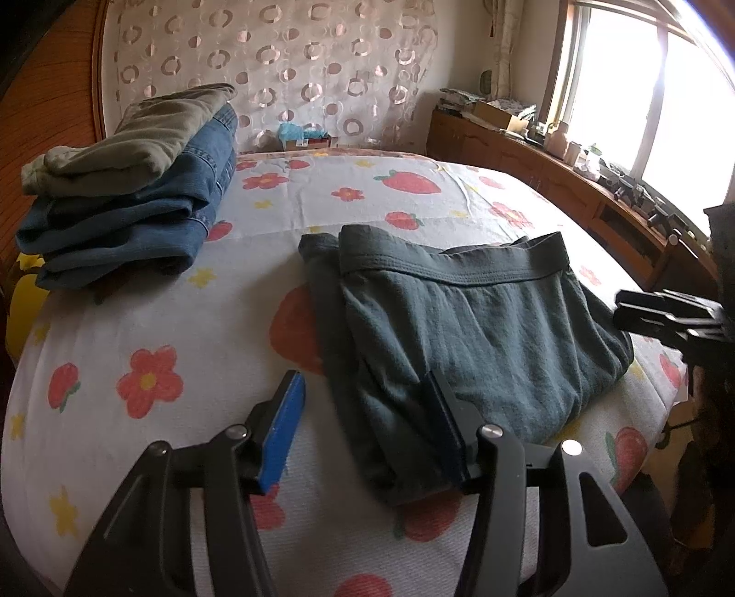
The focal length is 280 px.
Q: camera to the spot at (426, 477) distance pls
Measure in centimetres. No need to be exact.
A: ~9 centimetres
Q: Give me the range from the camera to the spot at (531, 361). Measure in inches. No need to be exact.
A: ~5 inches
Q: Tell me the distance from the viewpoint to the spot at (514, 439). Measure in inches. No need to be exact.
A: ~3 inches
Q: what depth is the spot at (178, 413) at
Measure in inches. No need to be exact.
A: ~4 inches
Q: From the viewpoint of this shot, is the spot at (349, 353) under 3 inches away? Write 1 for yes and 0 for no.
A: 0
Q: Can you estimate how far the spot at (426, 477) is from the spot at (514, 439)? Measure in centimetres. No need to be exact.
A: ~4 centimetres
